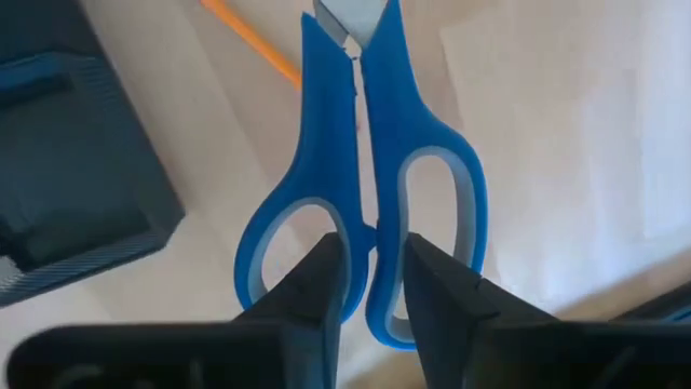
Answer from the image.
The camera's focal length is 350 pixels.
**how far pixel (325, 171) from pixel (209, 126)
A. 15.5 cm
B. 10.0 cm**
A

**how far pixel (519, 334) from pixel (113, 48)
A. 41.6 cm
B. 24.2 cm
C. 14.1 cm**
B

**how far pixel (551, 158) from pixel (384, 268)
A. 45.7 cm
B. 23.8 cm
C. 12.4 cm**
B

